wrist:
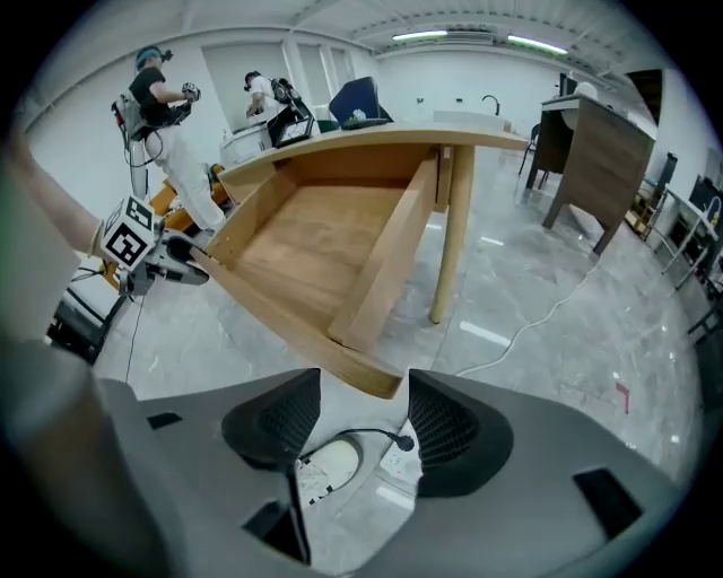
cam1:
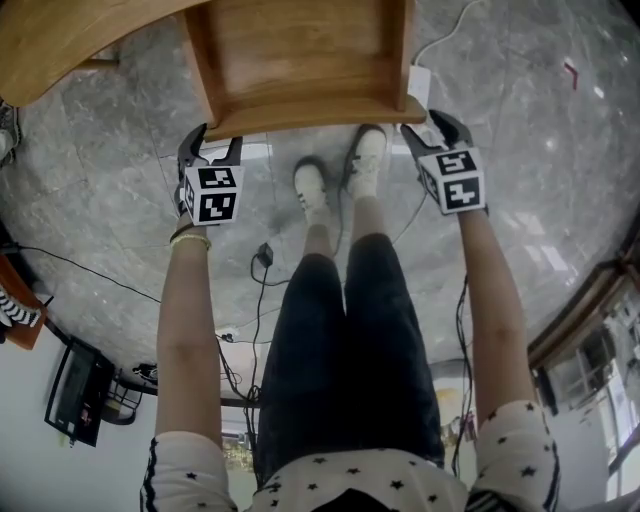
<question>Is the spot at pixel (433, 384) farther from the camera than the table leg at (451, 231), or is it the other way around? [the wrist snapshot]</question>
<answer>The table leg at (451, 231)</answer>
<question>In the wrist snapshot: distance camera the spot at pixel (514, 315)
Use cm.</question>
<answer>Around 42.9 cm</answer>
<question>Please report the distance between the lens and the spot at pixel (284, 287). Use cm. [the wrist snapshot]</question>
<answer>Around 23.1 cm</answer>
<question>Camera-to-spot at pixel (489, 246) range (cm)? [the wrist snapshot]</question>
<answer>Around 63.0 cm</answer>
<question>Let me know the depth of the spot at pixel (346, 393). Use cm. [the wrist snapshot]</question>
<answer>Around 38.5 cm</answer>
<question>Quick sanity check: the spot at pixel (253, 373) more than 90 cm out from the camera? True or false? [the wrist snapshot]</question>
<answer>False</answer>
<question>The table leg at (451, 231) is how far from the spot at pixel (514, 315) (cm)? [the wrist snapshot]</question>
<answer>Around 40.1 cm</answer>
